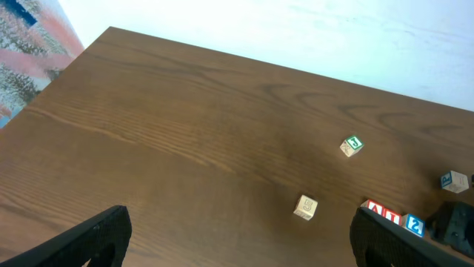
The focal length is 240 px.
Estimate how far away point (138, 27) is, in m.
0.74
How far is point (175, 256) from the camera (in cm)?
39.8
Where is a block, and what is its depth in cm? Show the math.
Pixel: (306, 205)
Opposite edges: (301, 217), (310, 199)
Span in pixels = √((310 − 301)² + (217 − 199)²) = 20 px
True span ≈ 3.6 cm
Depth = focal length × true span / span in pixels = 240 × 3.6 / 20 = 43.2 cm
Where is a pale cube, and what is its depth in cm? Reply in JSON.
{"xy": [352, 144], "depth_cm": 50.2}
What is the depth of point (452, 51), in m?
0.55
